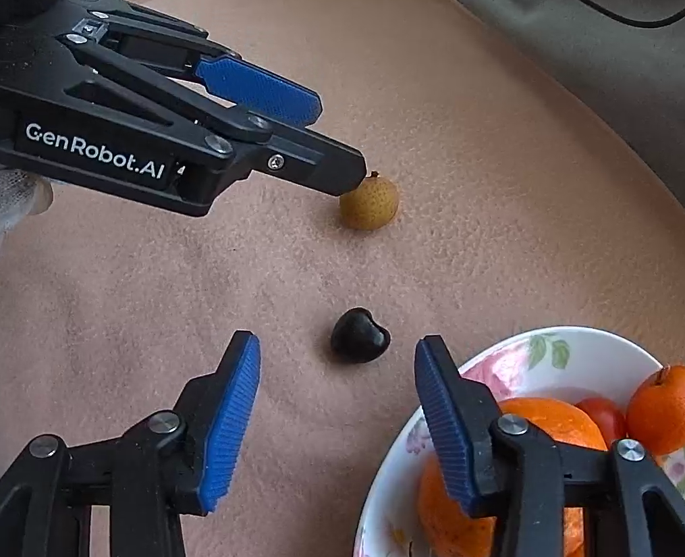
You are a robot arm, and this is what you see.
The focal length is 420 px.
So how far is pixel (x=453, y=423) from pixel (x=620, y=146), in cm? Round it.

Around 25cm

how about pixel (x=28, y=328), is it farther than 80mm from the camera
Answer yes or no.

Yes

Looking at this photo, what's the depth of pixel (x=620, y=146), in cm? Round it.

Around 23cm

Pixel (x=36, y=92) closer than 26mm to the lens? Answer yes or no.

No

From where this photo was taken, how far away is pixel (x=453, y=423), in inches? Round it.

Around 3in

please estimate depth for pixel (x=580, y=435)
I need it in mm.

Around 113mm

